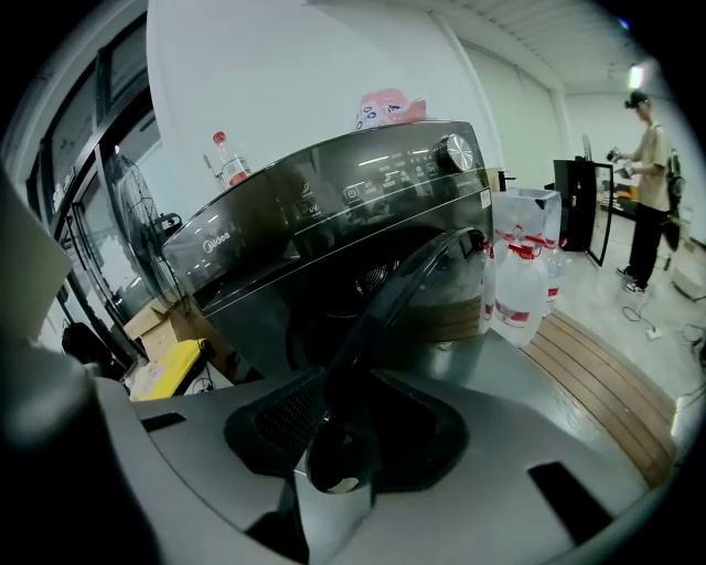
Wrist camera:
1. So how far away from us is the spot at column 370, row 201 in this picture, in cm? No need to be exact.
That's 21 centimetres.
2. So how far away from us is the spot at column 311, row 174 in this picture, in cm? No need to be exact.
That's 18 centimetres.
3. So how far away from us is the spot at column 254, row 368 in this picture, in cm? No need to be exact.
That's 29 centimetres.
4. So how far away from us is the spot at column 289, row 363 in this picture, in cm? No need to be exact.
That's 30 centimetres.
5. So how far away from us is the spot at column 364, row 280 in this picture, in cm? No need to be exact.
That's 27 centimetres.
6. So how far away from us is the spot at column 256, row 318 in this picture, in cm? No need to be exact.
That's 24 centimetres.
